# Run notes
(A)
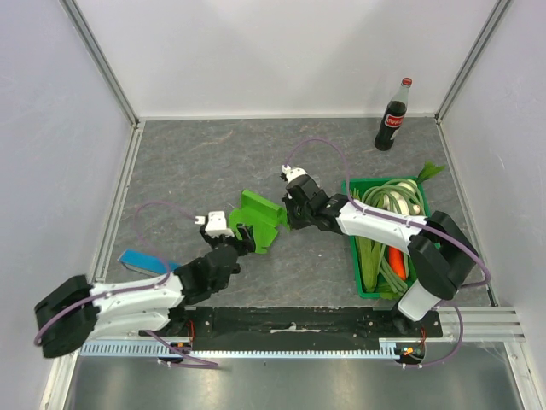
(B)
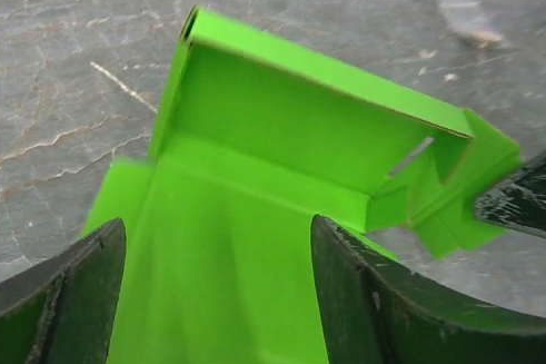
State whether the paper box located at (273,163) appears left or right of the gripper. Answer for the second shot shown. Right
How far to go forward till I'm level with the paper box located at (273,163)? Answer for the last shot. Approx. 7cm
